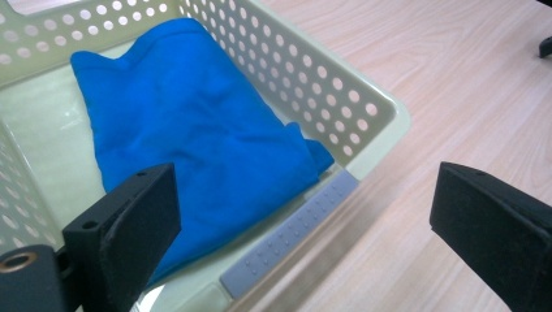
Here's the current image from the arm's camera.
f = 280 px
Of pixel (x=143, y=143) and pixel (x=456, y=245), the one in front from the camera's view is pixel (x=456, y=245).
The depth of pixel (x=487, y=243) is seven centimetres.
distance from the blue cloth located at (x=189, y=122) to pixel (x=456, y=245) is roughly nineteen centimetres
